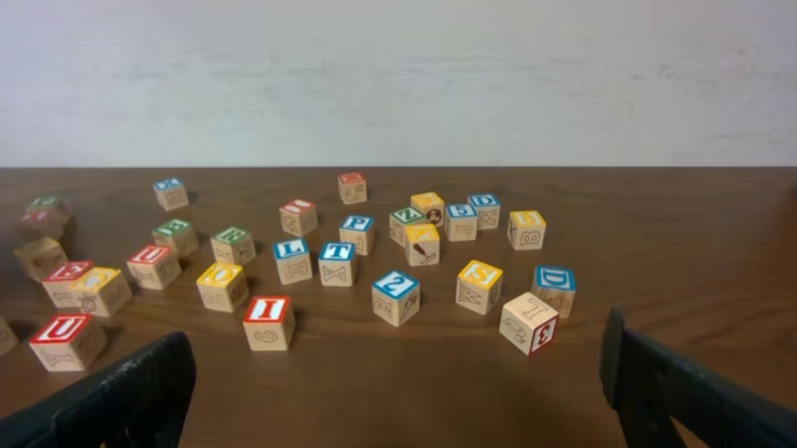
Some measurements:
the yellow-faced cube at (480, 278) physical width:
1.6 inches
